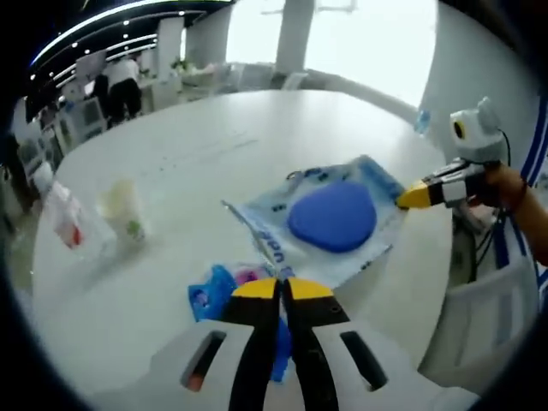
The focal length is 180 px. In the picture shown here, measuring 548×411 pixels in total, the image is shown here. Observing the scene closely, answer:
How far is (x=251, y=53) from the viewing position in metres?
2.697

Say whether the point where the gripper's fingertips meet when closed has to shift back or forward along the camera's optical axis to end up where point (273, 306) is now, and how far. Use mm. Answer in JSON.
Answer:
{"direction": "back", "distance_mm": 43}

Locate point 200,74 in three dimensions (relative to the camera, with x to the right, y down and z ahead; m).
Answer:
(-1.341, -2.098, 2.276)

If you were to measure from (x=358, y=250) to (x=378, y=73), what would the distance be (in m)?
2.360

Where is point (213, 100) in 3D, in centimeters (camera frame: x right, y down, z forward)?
(-34.5, -51.1, 78.1)

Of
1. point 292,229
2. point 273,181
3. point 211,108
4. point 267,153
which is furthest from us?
point 211,108

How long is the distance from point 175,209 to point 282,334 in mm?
247

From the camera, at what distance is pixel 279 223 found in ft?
0.513

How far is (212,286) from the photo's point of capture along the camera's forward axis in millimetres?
174

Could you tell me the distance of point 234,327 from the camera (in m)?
0.060

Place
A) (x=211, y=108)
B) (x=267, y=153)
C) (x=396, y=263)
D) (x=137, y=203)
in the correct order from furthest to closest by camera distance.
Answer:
1. (x=211, y=108)
2. (x=267, y=153)
3. (x=396, y=263)
4. (x=137, y=203)

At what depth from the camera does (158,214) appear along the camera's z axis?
0.838 ft

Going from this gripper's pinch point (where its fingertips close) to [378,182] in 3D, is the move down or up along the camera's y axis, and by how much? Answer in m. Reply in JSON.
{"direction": "up", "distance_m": 0.074}

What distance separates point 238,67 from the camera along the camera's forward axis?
1.880 metres

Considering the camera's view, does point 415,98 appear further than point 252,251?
Yes

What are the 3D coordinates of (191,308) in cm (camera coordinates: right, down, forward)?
(-10.5, 12.6, 16.7)

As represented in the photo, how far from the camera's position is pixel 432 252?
0.868ft

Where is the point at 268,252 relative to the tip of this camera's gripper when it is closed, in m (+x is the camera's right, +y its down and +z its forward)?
(-0.007, -0.014, 0.003)

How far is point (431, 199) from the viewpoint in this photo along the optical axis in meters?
0.161

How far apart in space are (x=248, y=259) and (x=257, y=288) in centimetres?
14.0

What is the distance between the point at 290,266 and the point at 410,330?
0.226 meters

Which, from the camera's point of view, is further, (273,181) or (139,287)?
(273,181)

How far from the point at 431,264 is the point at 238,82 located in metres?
2.445

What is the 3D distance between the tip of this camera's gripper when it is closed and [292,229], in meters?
0.041

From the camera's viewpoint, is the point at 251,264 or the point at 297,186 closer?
the point at 297,186

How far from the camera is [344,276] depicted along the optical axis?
13.3cm

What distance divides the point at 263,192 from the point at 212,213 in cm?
9.9
